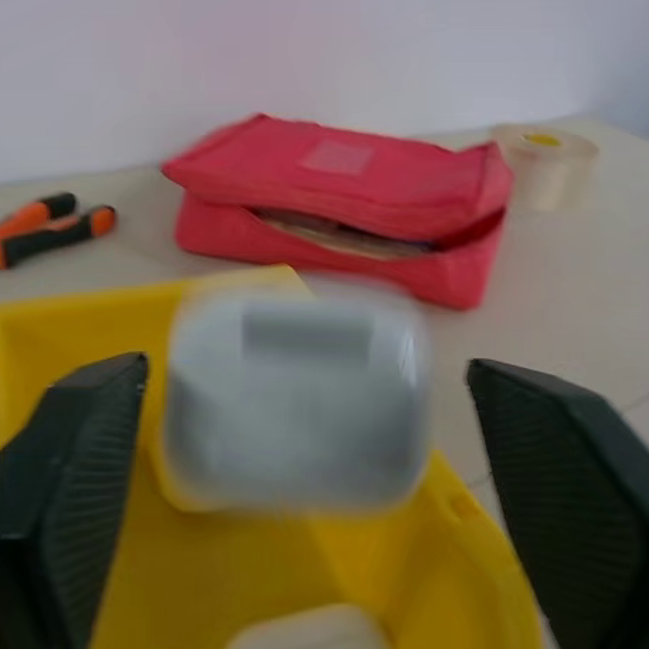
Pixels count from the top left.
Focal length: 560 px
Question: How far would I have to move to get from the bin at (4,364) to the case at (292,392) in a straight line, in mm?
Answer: 149 millimeters

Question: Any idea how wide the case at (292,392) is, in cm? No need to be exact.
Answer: 4 centimeters

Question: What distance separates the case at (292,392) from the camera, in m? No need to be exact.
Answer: 0.09 meters

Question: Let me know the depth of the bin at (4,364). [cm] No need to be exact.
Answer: 20 centimeters

